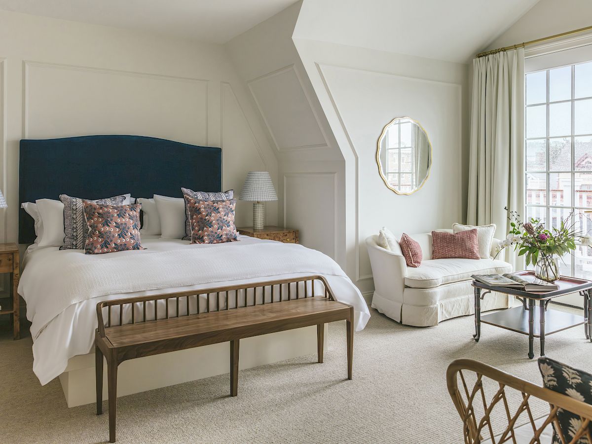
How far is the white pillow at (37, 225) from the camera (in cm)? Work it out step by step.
Endpoints: (24, 202), (37, 247)
True size ≈ 37.7 cm
Size in the image = √((37 − 24)² + (247 − 202)²) = 47 px
Focal length ≈ 480 px
Depth = focal length × true size ÷ size in the image = 480 × 37.7 ÷ 47 = 385.0 cm
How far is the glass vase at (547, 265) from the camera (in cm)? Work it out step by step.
Endpoints: (548, 254), (548, 282)
True size ≈ 19.9 cm
Size in the image = 282 − 254 = 28 px
Depth = focal length × true size ÷ size in the image = 480 × 19.9 ÷ 28 = 341.1 cm
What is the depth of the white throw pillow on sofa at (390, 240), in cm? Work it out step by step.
Endpoints: (377, 235), (401, 251)
True size ≈ 25.1 cm
Size in the image = √((401 − 377)² + (251 − 235)²) = 29 px
Depth = focal length × true size ÷ size in the image = 480 × 25.1 ÷ 29 = 415.4 cm
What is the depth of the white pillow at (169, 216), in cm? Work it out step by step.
Endpoints: (169, 197), (169, 238)
True size ≈ 35.5 cm
Size in the image = 238 − 197 = 41 px
Depth = focal length × true size ÷ size in the image = 480 × 35.5 ÷ 41 = 415.6 cm
